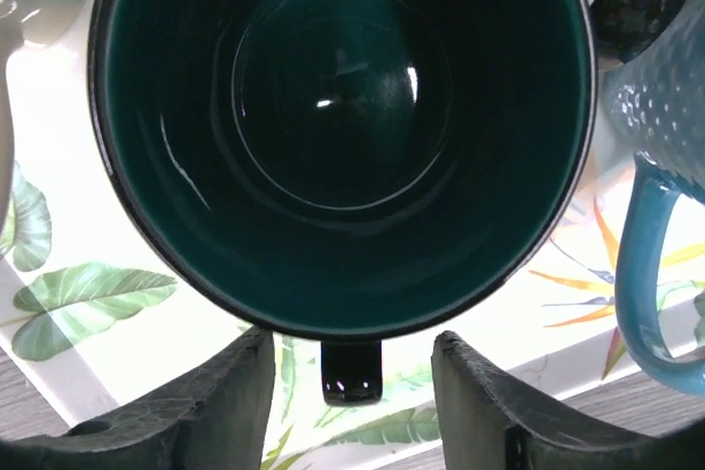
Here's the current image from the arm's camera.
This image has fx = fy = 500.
(1) State the lateral offset of the leaf-printed tray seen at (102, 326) with respect to the gripper tips. Give it in mm. Answer in JSON. Positive means right.
Solution: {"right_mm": -101}
(2) If the end effector travels 23 mm straight along where it's pointed, does it stop short of the dark green mug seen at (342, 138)? Answer in JSON.
Solution: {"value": true}
(3) Along the approach direction, how far is the leaf-printed tray past the fingertips in mm? Answer in JSON.
Solution: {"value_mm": 31}
(4) What's the sideways correction so the jaws line up with the dark green mug in mm? Answer in JSON. Positive means right.
Solution: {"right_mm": -3}
